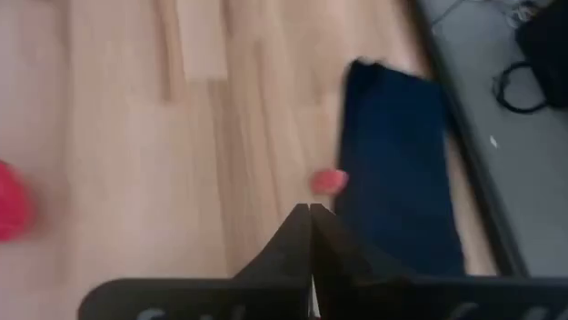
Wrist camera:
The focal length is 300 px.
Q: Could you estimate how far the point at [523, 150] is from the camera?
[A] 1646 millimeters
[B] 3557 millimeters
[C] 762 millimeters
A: A
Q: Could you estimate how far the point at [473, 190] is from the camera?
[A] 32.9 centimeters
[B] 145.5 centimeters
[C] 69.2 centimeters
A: A
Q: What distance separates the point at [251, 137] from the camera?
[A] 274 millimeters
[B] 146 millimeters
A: A
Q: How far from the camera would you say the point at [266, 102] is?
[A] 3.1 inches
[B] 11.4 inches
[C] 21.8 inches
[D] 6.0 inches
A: B
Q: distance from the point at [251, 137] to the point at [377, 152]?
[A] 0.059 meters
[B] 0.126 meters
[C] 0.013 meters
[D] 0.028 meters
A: B
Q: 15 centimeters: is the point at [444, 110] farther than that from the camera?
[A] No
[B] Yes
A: B
